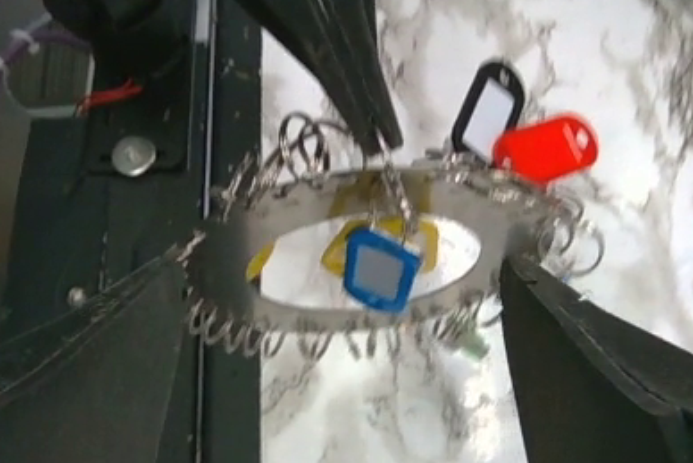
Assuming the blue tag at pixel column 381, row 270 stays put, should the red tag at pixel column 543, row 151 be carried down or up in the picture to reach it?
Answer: down
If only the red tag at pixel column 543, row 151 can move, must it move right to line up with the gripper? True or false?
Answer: False
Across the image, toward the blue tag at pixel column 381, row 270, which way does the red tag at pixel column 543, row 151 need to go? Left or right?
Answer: left
